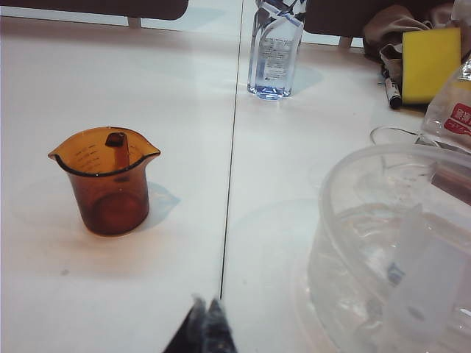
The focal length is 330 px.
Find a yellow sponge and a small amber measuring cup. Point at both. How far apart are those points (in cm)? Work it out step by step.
Yellow sponge: at (430, 51), depth ≈ 44.6 cm
Small amber measuring cup: at (104, 159), depth ≈ 25.9 cm
Gap in the image plane ≈ 38.9 cm
Depth gap = 44.6 - 25.9 = 18.7 cm
Straight-line distance = √(gap in the image plane² + depth gap²) = √(38.9² + 18.7²) = 43.2 cm
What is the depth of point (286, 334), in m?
0.20
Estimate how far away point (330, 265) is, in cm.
22.9
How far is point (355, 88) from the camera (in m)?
0.50
